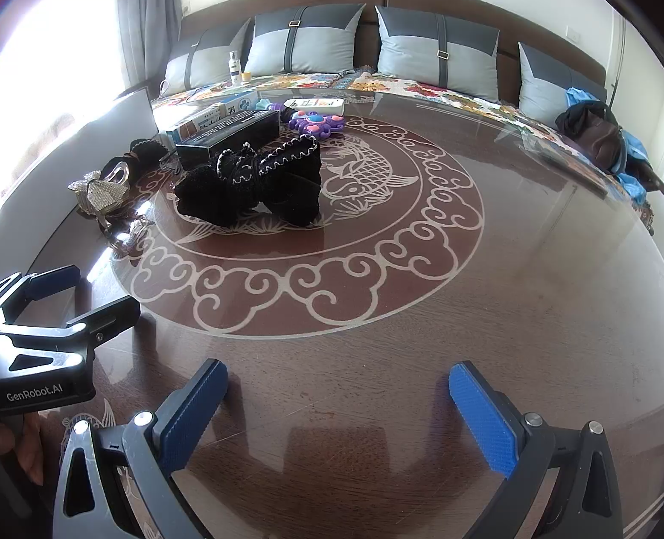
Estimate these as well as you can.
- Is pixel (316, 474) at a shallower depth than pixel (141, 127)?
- Yes
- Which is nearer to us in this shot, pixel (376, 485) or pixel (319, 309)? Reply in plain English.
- It looks like pixel (376, 485) is nearer.
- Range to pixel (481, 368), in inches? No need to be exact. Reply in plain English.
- 4 in or so.
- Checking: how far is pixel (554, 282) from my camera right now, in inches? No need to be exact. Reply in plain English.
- Depth: 6 in.
